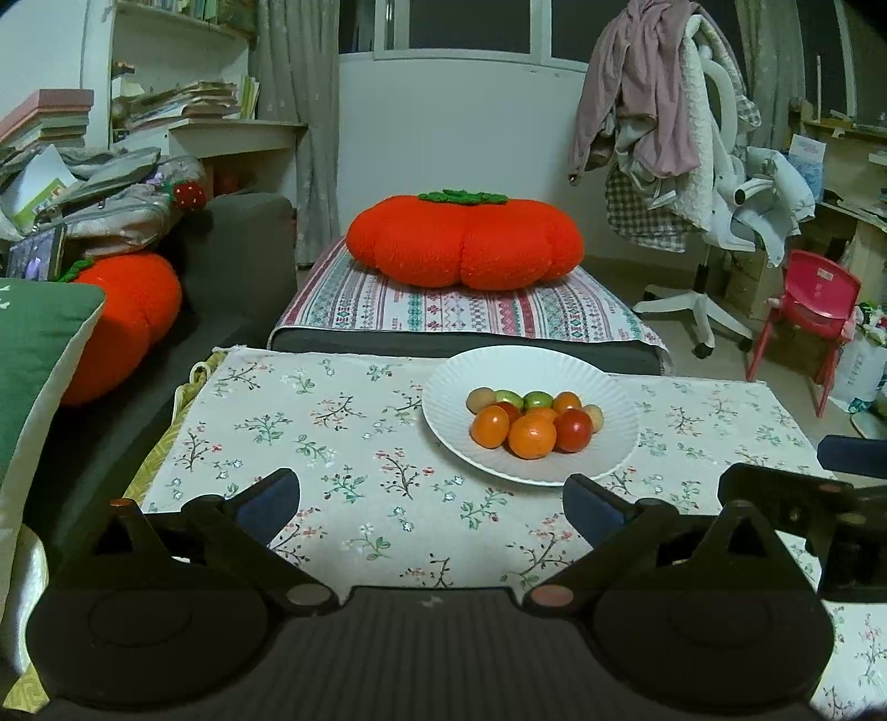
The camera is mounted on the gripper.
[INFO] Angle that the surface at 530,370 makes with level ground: 31°
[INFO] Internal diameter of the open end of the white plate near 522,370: 199mm
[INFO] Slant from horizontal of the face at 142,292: 47°
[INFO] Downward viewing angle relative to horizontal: 31°
